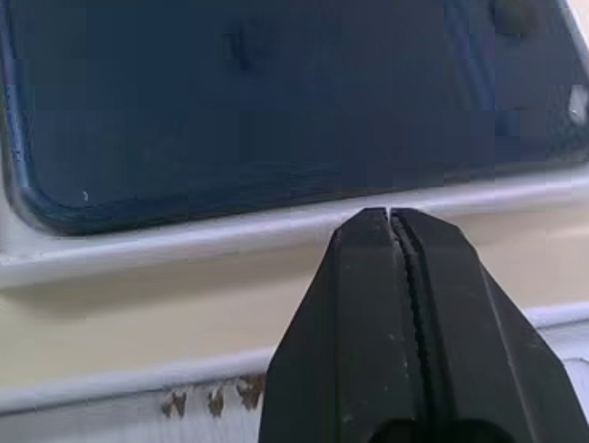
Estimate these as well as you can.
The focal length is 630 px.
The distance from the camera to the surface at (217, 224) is 0.146 meters.
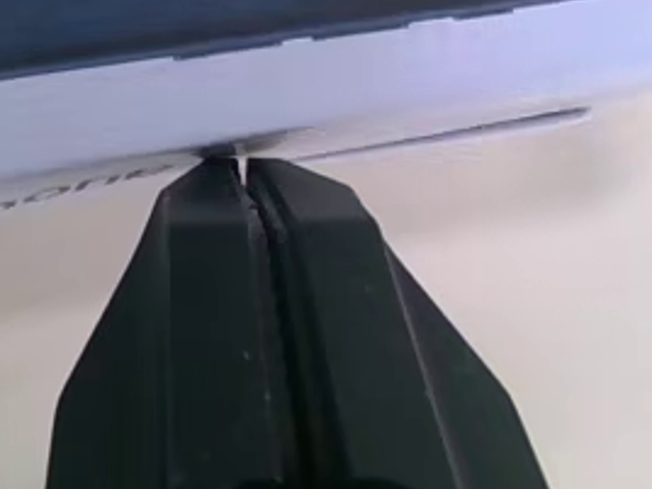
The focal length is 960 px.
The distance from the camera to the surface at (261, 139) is 0.095 meters.
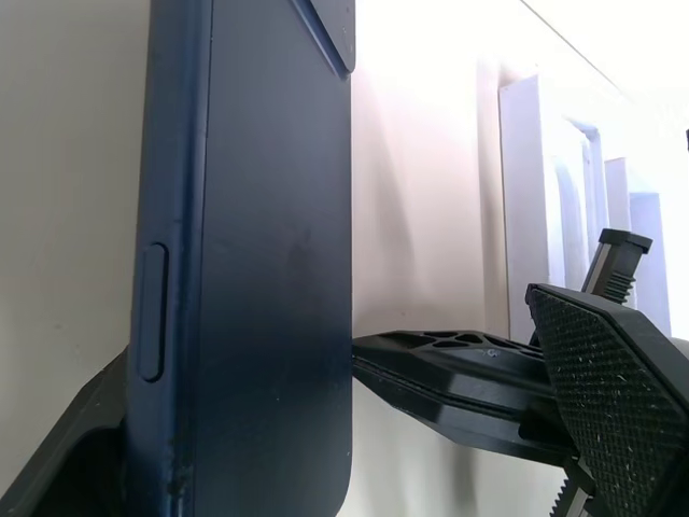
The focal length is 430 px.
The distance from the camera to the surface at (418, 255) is 0.166 meters.
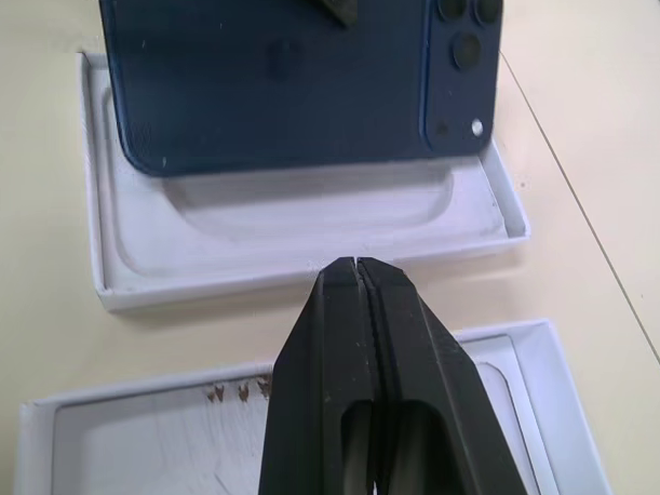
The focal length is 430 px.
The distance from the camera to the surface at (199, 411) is 0.166 meters.
